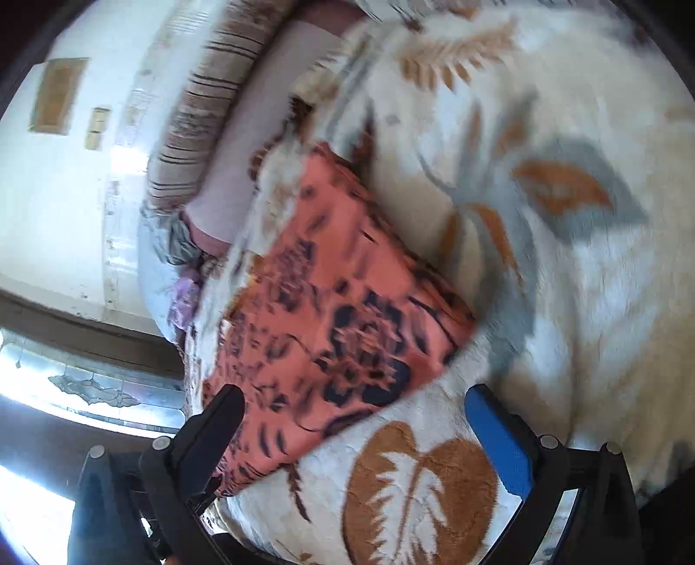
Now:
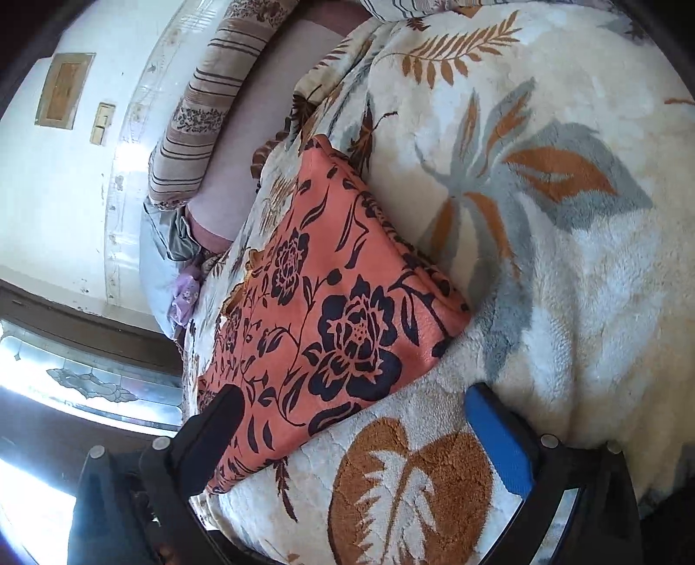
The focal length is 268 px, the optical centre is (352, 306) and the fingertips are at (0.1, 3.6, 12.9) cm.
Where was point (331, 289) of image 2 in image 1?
[340, 298]
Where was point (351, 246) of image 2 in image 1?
[358, 256]
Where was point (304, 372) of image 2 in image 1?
[315, 379]
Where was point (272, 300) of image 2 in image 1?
[279, 307]
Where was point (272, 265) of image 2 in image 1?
[277, 272]
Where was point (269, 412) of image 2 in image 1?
[281, 418]
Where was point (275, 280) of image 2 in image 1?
[281, 287]
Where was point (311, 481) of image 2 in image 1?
[323, 483]
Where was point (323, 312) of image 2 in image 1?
[332, 321]
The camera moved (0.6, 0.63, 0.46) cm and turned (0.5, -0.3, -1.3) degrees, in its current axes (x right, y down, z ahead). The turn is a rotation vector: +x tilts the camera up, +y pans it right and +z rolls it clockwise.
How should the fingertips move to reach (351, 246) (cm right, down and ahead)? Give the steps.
Same point in image 1: (358, 256)
Lens distortion: small
Corrected for the turn = (358, 256) rotated by (-0.5, 0.3, 1.3) degrees = (360, 259)
Disparity in y = 259 − 246 = 13 px
Pixels from centre = 259 − 306 = -47 px
Depth = (focal length × move down − pixels from centre × move ahead) ÷ disparity = (268 × 0.63 − (-47) × 0.46) ÷ 13 = (168.84 − (-21.62)) ÷ 13 = 190.46 ÷ 13 = 14.7 cm
Right of the camera = (x − centre x) × depth ÷ focal length = (351 − 352) × 14.7 ÷ 268 = -0.1 cm
Down from the camera = (y − centre y) × depth ÷ focal length = (246 − 306) × 14.7 ÷ 268 = -3.3 cm
From the fingertips = (right, down, depth) − fingertips = (-0.1, -3.3, 14.7) − (0.1, 3.6, 12.9) = (-0.2, -6.9, 1.8) cm
Would the fingertips close on that exact spot? no
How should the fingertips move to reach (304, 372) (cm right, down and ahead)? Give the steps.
Same point in image 1: (315, 379)
Lens distortion: small
Corrected for the turn = (315, 379) rotated by (-0.5, 0.3, 1.3) degrees = (315, 381)
Disparity in x = 315 − 304 = 11 px
Pixels from centre = 315 − 352 = -37 px
Depth = (focal length × move right − pixels from centre × move ahead) ÷ disparity = (268 × 0.6 − (-37) × 0.46) ÷ 11 = (160.8 − (-17.02)) ÷ 11 = 177.82 ÷ 11 = 16.2 cm
Right of the camera = (x − centre x) × depth ÷ focal length = (304 − 352) × 16.2 ÷ 268 = -2.9 cm
Down from the camera = (y − centre y) × depth ÷ focal length = (372 − 306) × 16.2 ÷ 268 = 4.0 cm
From the fingertips = (right, down, depth) − fingertips = (-2.9, 4.0, 16.2) − (0.1, 3.6, 12.9) = (-3.0, 0.4, 3.3) cm
Would the fingertips close on that exact spot? no
